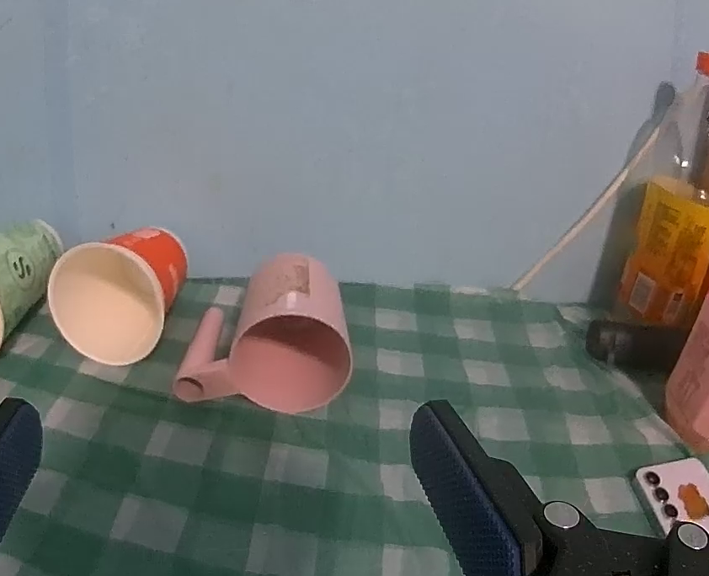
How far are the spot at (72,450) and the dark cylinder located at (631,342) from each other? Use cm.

It's about 42.7cm.

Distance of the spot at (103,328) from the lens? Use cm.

Estimated at 33.9cm.

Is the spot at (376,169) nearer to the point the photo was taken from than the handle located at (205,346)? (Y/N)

N

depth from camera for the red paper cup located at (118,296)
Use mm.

355mm from the camera.

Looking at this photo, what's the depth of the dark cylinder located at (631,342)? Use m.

I'd estimate 0.402m.

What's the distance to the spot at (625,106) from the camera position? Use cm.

41.4cm from the camera.

